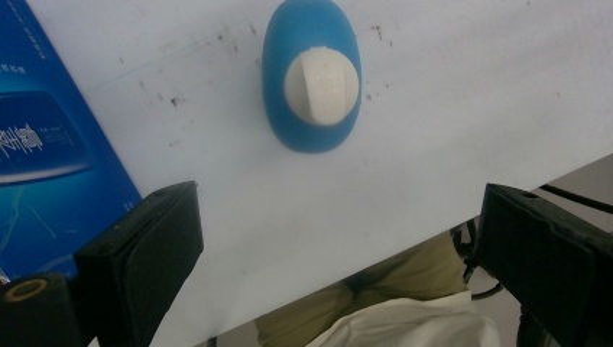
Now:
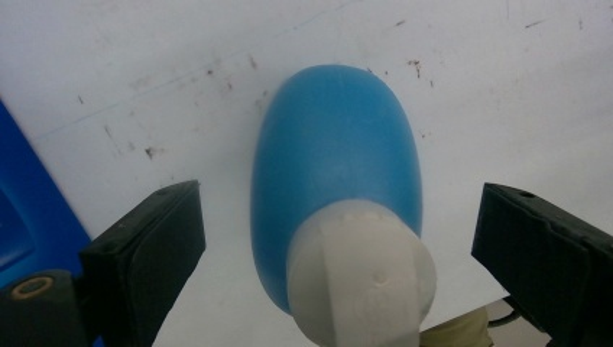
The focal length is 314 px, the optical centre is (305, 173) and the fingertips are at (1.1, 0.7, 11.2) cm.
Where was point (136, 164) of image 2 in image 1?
[164, 111]
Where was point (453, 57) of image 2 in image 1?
[406, 22]
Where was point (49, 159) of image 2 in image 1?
[97, 109]
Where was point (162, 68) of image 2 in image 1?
[184, 35]
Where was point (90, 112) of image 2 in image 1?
[128, 70]
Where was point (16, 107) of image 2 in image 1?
[72, 68]
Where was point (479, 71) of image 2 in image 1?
[427, 33]
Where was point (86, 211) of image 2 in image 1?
[125, 152]
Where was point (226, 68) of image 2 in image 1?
[232, 34]
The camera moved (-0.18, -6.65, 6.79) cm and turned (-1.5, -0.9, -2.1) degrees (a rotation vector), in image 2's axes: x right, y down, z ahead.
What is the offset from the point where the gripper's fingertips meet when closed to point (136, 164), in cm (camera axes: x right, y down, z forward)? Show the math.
In image 1: (164, 111)
Lens distortion: small
Without the rotation = (164, 111) rotated by (1.5, 0.9, 2.1) degrees = (172, 98)
Disparity in y = 98 − 164 = -66 px
Pixels from centre = 98 − 173 = -75 px
Depth = (focal length × move down − pixels from centre × move ahead) / disparity = (314 × (-6.65) − (-75) × 6.79) / (-66) = (-2088.1 − (-509.25)) / (-66) = -1578.85 / (-66) = 23.9 cm
Right of the camera = (x − centre x) × depth / focal length = (136 − 305) × 23.9 / 314 = -12.9 cm
Down from the camera = (y − centre y) × depth / focal length = (164 − 173) × 23.9 / 314 = -0.7 cm
From the fingertips = (right, down, depth) − fingertips = (-12.9, -0.7, 23.9) − (1.1, 0.7, 11.2) = (-14.0, -1.4, 12.7) cm
Between the fingers? no
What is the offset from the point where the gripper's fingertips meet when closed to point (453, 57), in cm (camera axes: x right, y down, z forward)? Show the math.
In image 1: (406, 22)
Lens distortion: small
Without the rotation = (406, 22) rotated by (1.5, 0.9, 2.1) degrees = (419, 15)
Disparity in y = 15 − 57 = -42 px
Pixels from centre = 15 − 173 = -158 px
Depth = (focal length × move down − pixels from centre × move ahead) / disparity = (314 × (-6.65) − (-158) × 6.79) / (-42) = (-2088.1 − (-1072.82)) / (-42) = -1015.28 / (-42) = 24.2 cm
Right of the camera ≈ 11.6 cm
Down from the camera ≈ -9.1 cm
From the fingertips = (right, down, depth) − fingertips = (11.6, -9.1, 24.2) − (1.1, 0.7, 11.2) = (10.5, -9.8, 13.0) cm
Between the fingers? no
